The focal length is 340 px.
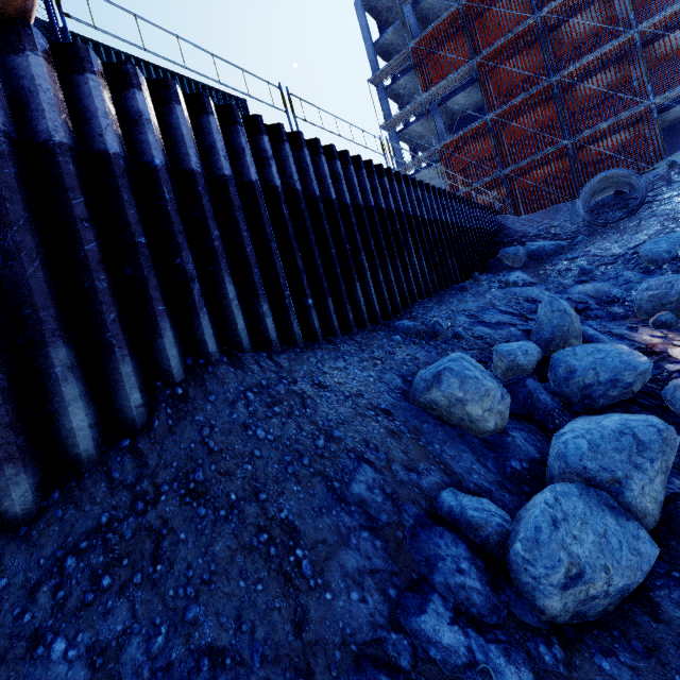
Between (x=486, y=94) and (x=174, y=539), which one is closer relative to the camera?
(x=174, y=539)

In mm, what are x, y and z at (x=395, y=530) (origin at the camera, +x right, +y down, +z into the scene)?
(518, 1769, 3154)

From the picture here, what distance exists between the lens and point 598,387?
17.0 feet

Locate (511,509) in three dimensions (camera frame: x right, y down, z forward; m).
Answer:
(1.81, 1.78, 3.58)

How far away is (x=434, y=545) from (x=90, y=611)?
272cm

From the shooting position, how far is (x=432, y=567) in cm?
296

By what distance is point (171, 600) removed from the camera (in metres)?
2.50

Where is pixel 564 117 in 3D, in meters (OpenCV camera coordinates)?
(15.16, -15.02, 22.94)

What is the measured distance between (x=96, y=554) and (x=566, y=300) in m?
10.5

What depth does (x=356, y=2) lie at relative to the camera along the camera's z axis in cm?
3008

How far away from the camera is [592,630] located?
2.75m

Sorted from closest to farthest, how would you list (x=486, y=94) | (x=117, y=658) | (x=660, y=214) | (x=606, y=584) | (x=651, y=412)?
(x=117, y=658) → (x=606, y=584) → (x=651, y=412) → (x=660, y=214) → (x=486, y=94)

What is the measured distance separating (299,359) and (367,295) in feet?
9.36

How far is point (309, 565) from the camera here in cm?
280

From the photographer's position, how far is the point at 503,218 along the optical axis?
683 inches

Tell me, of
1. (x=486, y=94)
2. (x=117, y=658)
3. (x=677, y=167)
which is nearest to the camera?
(x=117, y=658)

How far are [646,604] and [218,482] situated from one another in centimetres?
381

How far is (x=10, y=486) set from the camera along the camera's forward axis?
2.75 m

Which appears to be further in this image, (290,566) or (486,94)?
(486,94)

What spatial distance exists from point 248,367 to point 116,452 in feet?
5.48

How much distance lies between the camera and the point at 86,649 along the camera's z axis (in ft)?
7.38

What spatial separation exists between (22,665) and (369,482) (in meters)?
2.74
